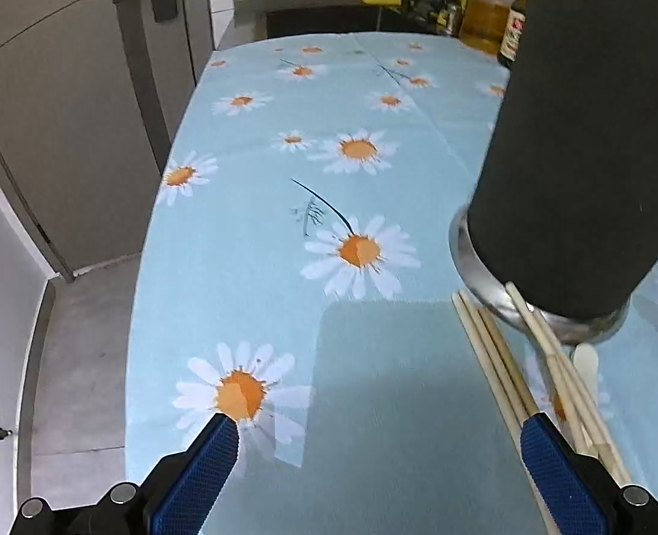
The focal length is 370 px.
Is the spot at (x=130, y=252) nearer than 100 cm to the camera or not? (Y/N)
N
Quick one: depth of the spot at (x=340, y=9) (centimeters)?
80.0 cm
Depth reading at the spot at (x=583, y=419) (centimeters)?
11.7 cm
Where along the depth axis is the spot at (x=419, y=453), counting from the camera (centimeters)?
12.8 cm
